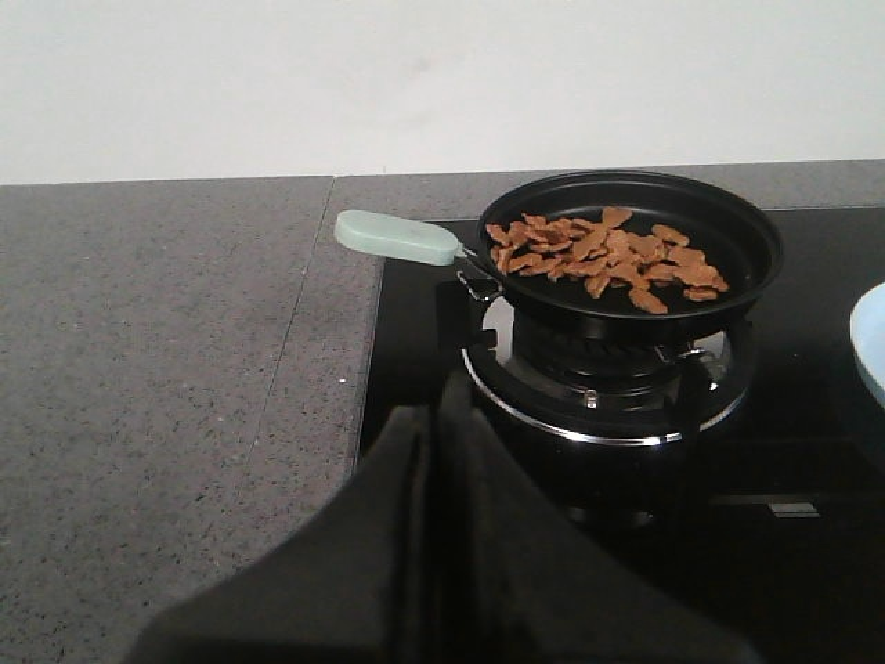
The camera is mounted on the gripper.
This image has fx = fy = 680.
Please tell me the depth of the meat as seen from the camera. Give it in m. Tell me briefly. Depth: 0.383 metres.
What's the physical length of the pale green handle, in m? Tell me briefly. Roughly 0.067 metres at its longest.
